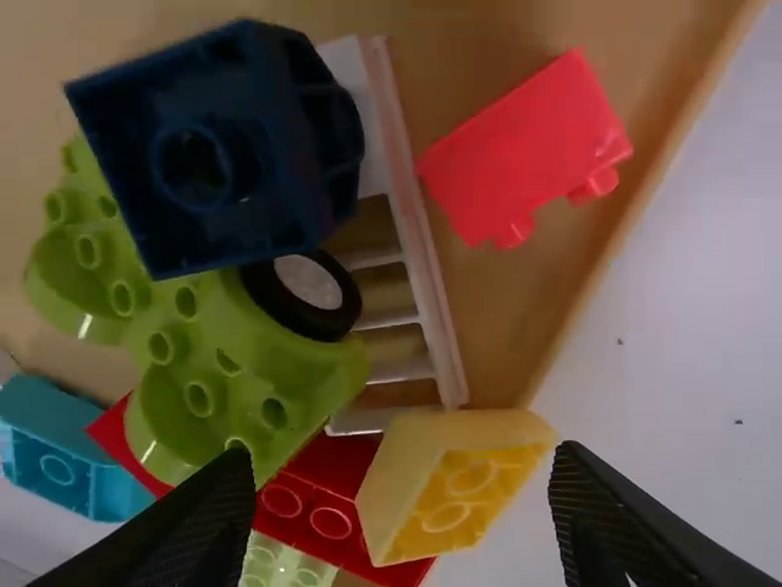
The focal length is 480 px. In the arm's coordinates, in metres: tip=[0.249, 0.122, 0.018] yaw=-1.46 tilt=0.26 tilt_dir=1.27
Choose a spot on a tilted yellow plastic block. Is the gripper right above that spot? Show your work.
Tilted yellow plastic block: pixel (452, 491)
Going straight down, the gripper lands at: (415, 436)
Gap right in the image ≈ 0.009 m
Gap up in the image ≈ -0.013 m
Image right, in the arm's axes = (cos(yaw), sin(yaw)) = (cos(-1.46), sin(-1.46)) = (0.111, -0.994)
Image up, in the arm's axes = (-sin(yaw), cos(yaw)) = (0.994, 0.111)
Move = gap right × image right + gap up × image up = 0.009 × (0.111, -0.994) + (-0.013) × (0.994, 0.111) = (-0.012, -0.010) m
Target = tip + move = (0.249, 0.122) + (-0.012, -0.010) = (0.237, 0.112) m
Distance to move = √((-0.012)² + (-0.010)²) = 0.016 m
Lined up (within 0.02 m)? 0.016 < 0.02, so yes
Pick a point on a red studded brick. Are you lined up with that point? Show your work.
Red studded brick: pixel (331, 522)
Going straight down, the gripper lands at: (415, 436)
Gap right in the image ≈ -0.028 m
Gap up in the image ≈ -0.046 m
Image right, in the arm's axes = (cos(yaw), sin(yaw)) = (cos(-1.46), sin(-1.46)) = (0.111, -0.994)
Image up, in the arm's axes = (-sin(yaw), cos(yaw)) = (0.994, 0.111)
Move = gap right × image right + gap up × image up = -0.028 × (0.111, -0.994) + (-0.046) × (0.994, 0.111) = (-0.049, 0.023) m
Target = tip + move = (0.249, 0.122) + (-0.049, 0.023) = (0.200, 0.145) m
Distance to move = √((-0.049)² + 0.023²) = 0.054 m
Lined up (within 0.02 m)? 0.054 ≥ 0.02, so no
